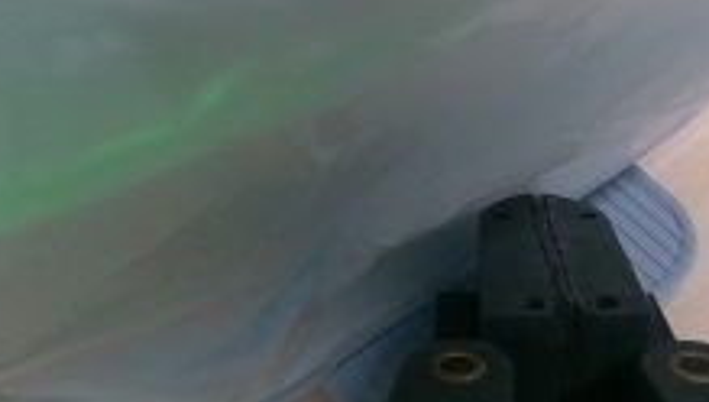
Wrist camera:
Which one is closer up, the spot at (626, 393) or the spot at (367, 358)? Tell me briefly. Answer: The spot at (626, 393).
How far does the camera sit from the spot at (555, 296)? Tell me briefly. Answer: Roughly 8.0 cm from the viewpoint.
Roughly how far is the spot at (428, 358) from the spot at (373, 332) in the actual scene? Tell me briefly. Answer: Around 4.6 cm.
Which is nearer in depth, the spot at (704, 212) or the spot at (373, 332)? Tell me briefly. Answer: Going with the spot at (373, 332).
